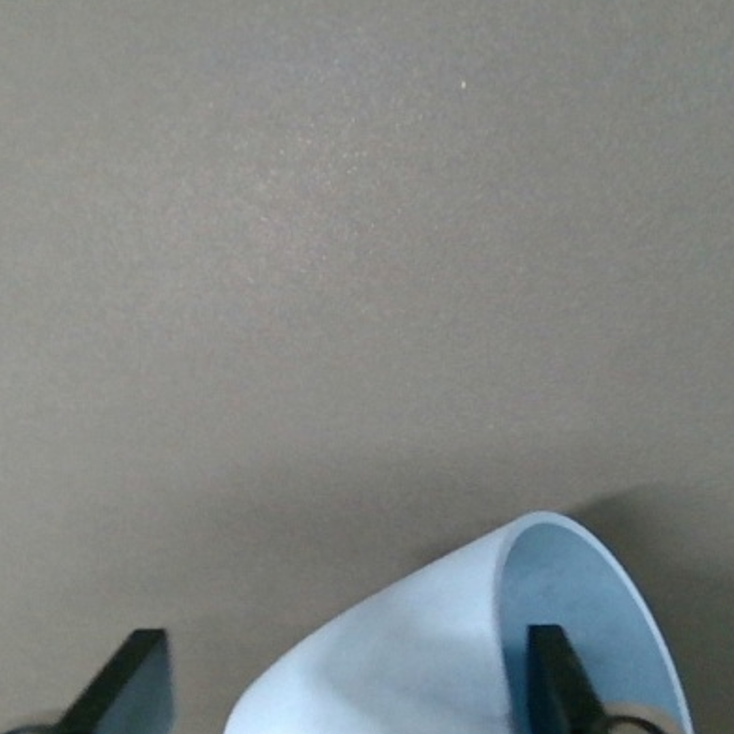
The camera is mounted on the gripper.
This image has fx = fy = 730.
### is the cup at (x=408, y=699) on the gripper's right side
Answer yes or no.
yes

